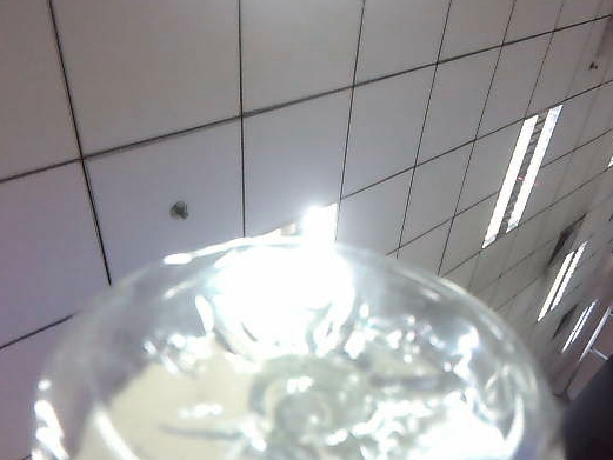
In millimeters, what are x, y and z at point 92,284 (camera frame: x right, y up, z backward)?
(-678, -173, -1743)

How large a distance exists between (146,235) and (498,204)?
2.68 m

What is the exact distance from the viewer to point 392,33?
221.5 centimetres

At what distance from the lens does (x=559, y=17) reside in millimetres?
3100

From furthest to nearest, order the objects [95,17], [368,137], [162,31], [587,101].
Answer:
[587,101], [368,137], [162,31], [95,17]

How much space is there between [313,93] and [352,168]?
497 millimetres

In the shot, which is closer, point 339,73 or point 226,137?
point 226,137

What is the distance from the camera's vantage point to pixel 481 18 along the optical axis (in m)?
2.60

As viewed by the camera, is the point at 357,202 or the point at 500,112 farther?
the point at 500,112

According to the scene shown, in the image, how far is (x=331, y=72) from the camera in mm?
2061

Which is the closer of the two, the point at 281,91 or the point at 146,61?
the point at 146,61

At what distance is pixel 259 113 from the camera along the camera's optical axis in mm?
1917

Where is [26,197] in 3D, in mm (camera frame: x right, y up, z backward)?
(-749, 88, -1490)

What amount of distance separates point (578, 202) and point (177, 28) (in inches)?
169.29

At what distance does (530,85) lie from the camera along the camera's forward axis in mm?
3238

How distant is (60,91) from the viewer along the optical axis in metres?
1.43

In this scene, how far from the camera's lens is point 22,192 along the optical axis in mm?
1478

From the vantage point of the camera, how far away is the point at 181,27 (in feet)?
5.17

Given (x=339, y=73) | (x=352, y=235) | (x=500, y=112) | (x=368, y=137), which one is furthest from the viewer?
(x=500, y=112)

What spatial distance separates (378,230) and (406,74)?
82.1 cm

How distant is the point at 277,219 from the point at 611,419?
4.640ft

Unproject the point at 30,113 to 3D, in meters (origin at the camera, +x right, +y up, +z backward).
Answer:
(-0.693, 0.292, -1.401)

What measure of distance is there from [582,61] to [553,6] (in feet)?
2.54
